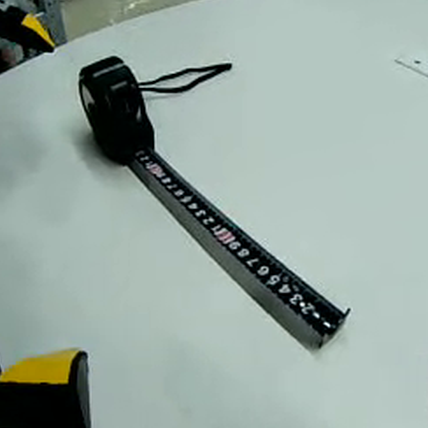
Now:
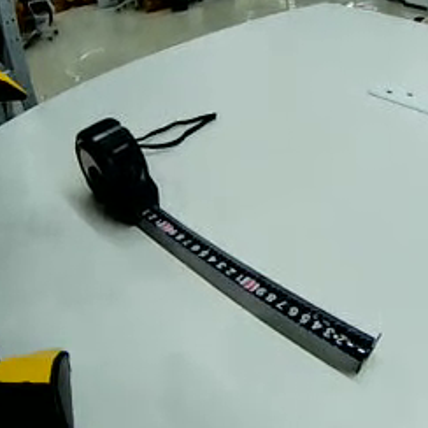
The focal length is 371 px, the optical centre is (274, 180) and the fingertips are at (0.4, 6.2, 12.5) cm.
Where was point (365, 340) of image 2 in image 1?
[333, 313]
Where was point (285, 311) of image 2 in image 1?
[254, 269]
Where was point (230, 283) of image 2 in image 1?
[206, 232]
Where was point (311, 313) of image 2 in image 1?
[281, 275]
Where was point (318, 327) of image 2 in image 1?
[286, 291]
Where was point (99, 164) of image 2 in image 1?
[96, 100]
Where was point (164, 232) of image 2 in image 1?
[152, 174]
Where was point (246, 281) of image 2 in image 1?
[222, 232]
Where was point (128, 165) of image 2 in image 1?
[124, 103]
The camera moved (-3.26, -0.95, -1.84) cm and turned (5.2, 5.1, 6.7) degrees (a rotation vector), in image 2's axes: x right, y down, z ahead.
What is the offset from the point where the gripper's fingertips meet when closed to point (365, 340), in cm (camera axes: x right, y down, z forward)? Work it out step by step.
Match in image 1: (333, 313)
Lens distortion: too large to triangulate
Depth by eye: about 22.6 cm
Right of the camera: about 6.1 cm
Down from the camera: about 10.6 cm
From the fingertips = (right, down, depth) - fingertips = (6.1, 10.6, 22.6) - (0.4, 6.2, 12.5) = (5.7, 4.4, 10.1) cm
Is that point where the fingertips would close? no
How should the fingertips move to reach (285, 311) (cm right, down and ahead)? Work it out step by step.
Match in image 1: (254, 269)
Lens distortion: small
With the camera's turn undone = (254, 269) rotated by (-5.2, -5.1, -6.7) degrees = (233, 310)
Shift in x = 233 - 285 = -52 px
Pixels from centre = 233 - 274 = -41 px
Depth = (focal length * move right - pixels from centre * move ahead) / shift = (371 * (-3.26) - (-41) * (-1.84)) / (-52) = (-1209.46 - 75.44) / (-52) = -1284.9 / (-52) = 24.7 cm
Right of the camera: about 0.7 cm
Down from the camera: about 9.1 cm
From the fingertips = (right, down, depth) - fingertips = (0.7, 9.1, 24.7) - (0.4, 6.2, 12.5) = (0.3, 2.9, 12.2) cm
Is that point where the fingertips would close? no
